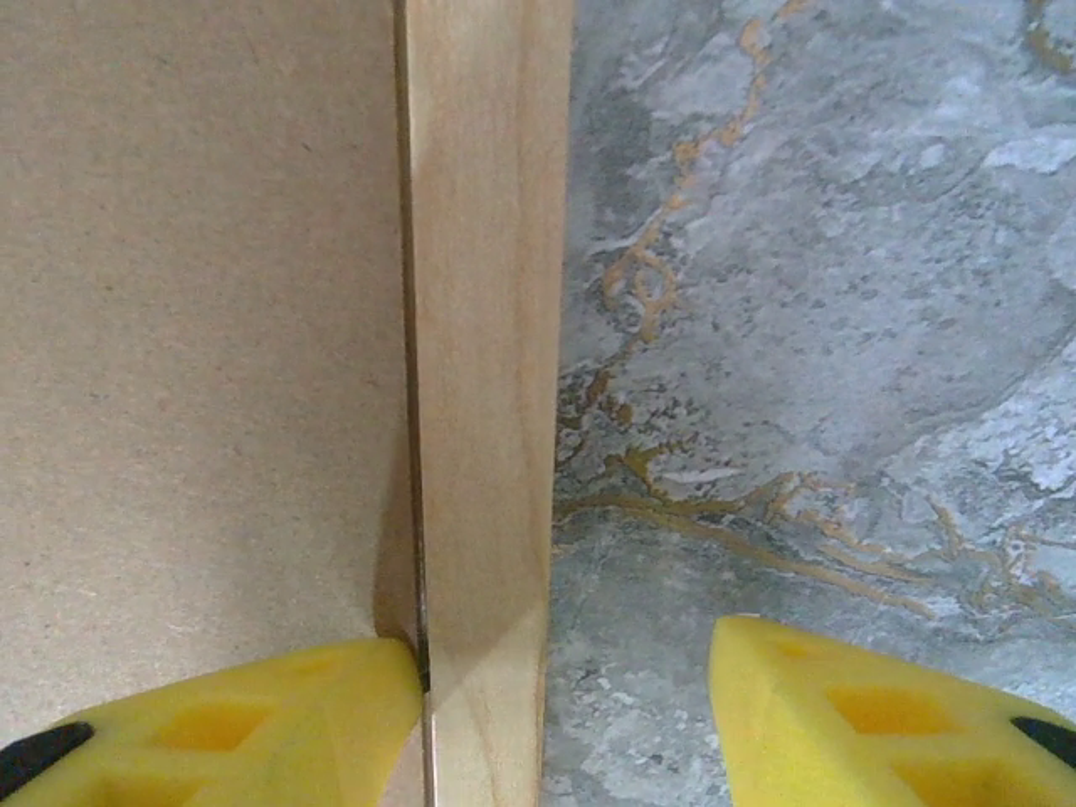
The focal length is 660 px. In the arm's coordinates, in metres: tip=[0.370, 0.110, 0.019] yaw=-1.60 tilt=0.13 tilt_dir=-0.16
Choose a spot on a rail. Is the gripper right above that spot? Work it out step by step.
Rail: pixel (485, 335)
Spot straight below the gripper: (547, 649)
Error right in the image ≈ -0.006 m
Error up in the image ≈ 0.047 m
Image right, in the arm's axes = (cos(yaw), sin(yaw)) = (cos(-1.60), sin(-1.60)) = (-0.029, -1.000)
Image up, in the arm's axes = (-sin(yaw), cos(yaw)) = (1.000, -0.029)
Move = error right · image right + error up · image up = -0.006 · (-0.029, -1.000) + 0.047 · (1.000, -0.029) = (0.047, 0.005) m
Goal = tip + move = (0.370, 0.110) + (0.047, 0.005) = (0.417, 0.115) m
Distance to move = √(0.047² + 0.005²) = 0.047 m
Lined up (within 0.02 m)? 0.047 ≥ 0.02, so no
